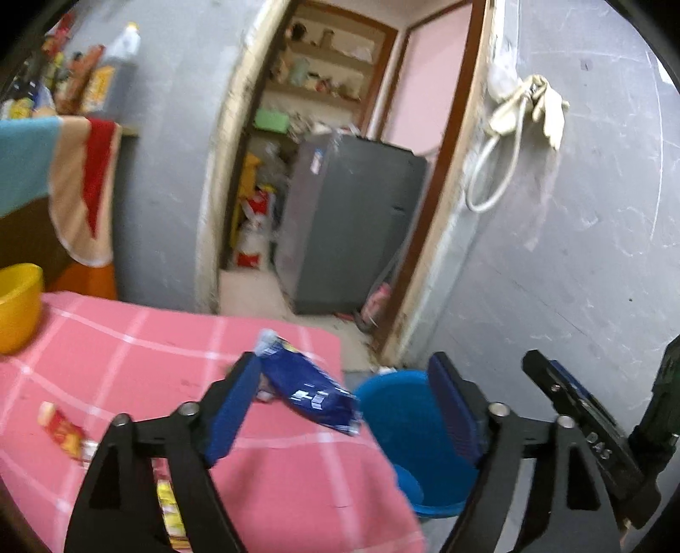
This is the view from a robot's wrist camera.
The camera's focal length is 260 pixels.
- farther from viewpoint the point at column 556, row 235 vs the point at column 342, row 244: The point at column 342, row 244.
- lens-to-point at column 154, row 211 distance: 20 inches.
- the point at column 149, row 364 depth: 8 inches.
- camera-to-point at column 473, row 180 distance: 24 inches.
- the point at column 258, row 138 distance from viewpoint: 54 inches.
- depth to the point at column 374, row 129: 64 inches.
